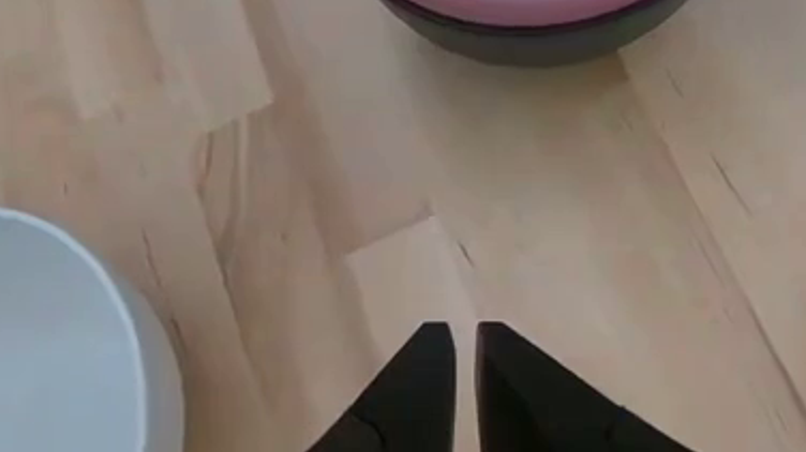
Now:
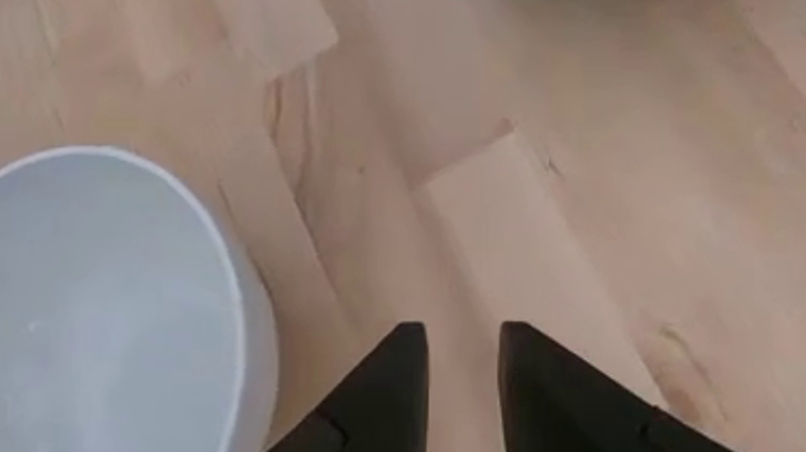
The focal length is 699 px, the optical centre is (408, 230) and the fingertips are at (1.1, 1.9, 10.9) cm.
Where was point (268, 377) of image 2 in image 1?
[173, 434]
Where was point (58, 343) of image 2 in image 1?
out of view
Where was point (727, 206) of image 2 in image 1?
[623, 311]
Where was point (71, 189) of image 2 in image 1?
out of view
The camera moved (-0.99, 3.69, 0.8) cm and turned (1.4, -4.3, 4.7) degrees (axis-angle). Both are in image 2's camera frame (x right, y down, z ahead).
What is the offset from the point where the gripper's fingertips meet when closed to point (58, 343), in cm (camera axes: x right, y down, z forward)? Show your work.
In image 1: out of view, so can't triangulate
Estimated depth ≈ 27.7 cm
Right of the camera = (x − centre x) × depth ÷ focal length = (58 − 408) × 27.7 ÷ 699 = -13.9 cm
Down from the camera = (y − centre y) × depth ÷ focal length = (343 − 230) × 27.7 ÷ 699 = 4.5 cm
From the fingertips = (right, down, depth) − fingertips = (-13.9, 4.5, 27.7) − (1.1, 1.9, 10.9) = (-15.0, 2.6, 16.8) cm
Between the fingers? no
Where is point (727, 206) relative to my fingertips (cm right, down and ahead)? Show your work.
In image 1: (623, 311)
Lens distortion: small
With the camera's turn undone = (623, 311) rotated by (-1.4, 4.3, -4.7) degrees = (689, 310)
Parallax in y = 310 − 206 = 104 px
Pixels from centre = 310 − 230 = 80 px
Depth = (focal length × move down − pixels from centre × move ahead) ÷ parallax = (699 × 3.69 − 80 × 0.8) ÷ 104 = (2579.31 − 64) ÷ 104 = 2515.31 ÷ 104 = 24.2 cm
Right of the camera = (x − centre x) × depth ÷ focal length = (727 − 408) × 24.2 ÷ 699 = 11.0 cm
Down from the camera = (y − centre y) × depth ÷ focal length = (206 − 230) × 24.2 ÷ 699 = -0.8 cm
From the fingertips = (right, down, depth) − fingertips = (11.0, -0.8, 24.2) − (1.1, 1.9, 10.9) = (9.9, -2.7, 13.3) cm
Between the fingers? no
